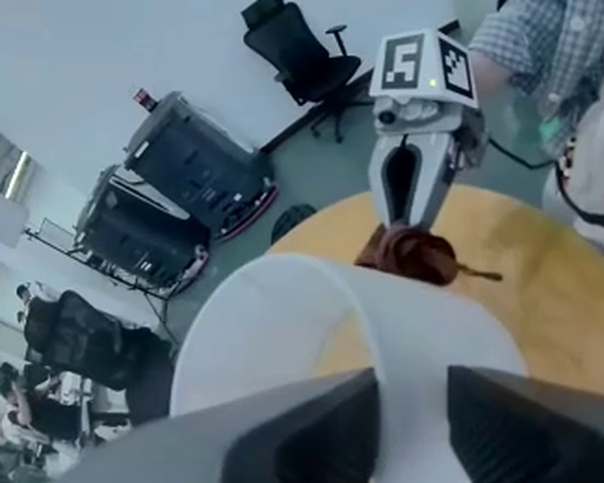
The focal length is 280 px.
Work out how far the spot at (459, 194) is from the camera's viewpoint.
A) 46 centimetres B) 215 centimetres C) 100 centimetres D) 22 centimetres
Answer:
A
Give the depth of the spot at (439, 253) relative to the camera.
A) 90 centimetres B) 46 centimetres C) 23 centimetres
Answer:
C
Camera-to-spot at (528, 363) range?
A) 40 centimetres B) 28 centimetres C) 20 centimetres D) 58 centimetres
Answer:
B
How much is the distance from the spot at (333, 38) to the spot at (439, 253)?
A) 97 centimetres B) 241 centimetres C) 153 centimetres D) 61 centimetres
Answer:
B
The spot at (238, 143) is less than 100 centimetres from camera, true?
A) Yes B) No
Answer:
B
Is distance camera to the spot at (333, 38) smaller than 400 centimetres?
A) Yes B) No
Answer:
A
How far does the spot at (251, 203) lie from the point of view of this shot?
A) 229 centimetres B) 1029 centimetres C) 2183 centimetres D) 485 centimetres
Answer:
A
